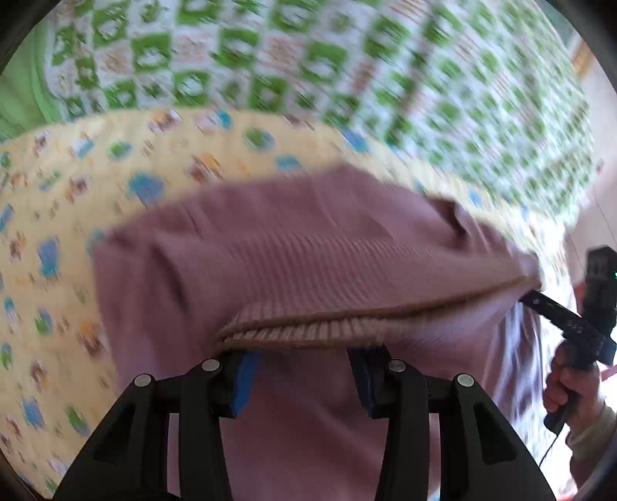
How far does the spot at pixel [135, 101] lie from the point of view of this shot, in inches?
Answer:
around 6.9 in
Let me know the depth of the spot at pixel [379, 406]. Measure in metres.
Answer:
around 0.061 m
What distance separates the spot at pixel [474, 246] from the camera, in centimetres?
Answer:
around 24.2 cm
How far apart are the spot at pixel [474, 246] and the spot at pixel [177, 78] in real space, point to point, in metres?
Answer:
around 0.393 m
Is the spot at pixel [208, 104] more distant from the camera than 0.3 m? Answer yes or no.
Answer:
no
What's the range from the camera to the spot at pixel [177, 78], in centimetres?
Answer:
around 16.6 cm
